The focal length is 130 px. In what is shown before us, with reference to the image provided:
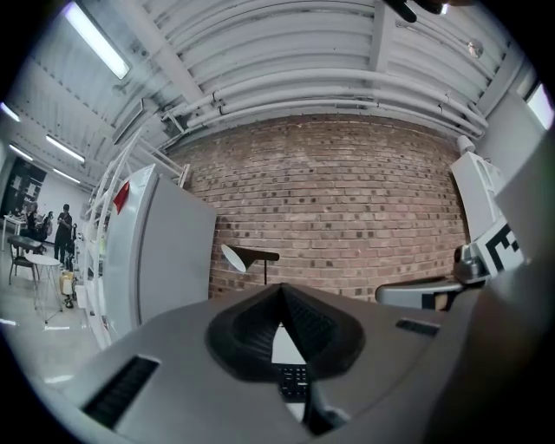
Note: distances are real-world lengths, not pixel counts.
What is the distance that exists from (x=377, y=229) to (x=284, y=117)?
133.0 centimetres

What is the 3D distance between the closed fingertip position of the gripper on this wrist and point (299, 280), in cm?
71.4

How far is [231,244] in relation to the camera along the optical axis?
89.3cm

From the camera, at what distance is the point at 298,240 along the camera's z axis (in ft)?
2.652

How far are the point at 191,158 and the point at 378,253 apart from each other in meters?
1.962

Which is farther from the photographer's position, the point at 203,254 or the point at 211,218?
the point at 211,218

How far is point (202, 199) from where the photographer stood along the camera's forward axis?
3.477 ft

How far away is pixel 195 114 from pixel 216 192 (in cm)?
103.5

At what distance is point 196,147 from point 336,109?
1.637m

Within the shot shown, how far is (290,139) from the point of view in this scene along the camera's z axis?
103.5 cm

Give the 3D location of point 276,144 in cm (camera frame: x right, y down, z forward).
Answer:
(-1.2, -67.7, 104.9)

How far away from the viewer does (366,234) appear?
2.388 feet

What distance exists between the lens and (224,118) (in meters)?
1.070

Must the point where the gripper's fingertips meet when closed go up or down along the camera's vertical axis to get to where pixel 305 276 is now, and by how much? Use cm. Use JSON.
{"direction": "down", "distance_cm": 27.6}

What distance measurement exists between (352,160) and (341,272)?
812mm

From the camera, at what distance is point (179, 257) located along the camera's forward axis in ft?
1.872

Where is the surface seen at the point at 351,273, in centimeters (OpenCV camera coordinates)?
(44.2, 31.1, 69.1)

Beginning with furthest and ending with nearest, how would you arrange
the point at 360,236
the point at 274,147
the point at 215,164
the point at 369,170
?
the point at 215,164, the point at 274,147, the point at 369,170, the point at 360,236

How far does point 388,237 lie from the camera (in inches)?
27.20

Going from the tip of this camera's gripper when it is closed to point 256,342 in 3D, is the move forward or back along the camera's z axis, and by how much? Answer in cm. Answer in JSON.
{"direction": "back", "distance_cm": 4.3}

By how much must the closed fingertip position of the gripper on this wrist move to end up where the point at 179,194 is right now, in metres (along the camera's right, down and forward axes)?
(-0.519, -0.194, 0.471)

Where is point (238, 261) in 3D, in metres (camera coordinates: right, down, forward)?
(-0.163, 0.169, 0.528)

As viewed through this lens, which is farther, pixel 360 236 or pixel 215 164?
pixel 215 164

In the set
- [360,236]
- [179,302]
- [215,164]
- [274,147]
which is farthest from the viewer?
[215,164]

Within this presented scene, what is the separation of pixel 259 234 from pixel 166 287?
0.612 m

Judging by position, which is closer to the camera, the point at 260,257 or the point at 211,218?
the point at 260,257

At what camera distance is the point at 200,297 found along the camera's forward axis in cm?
68.9
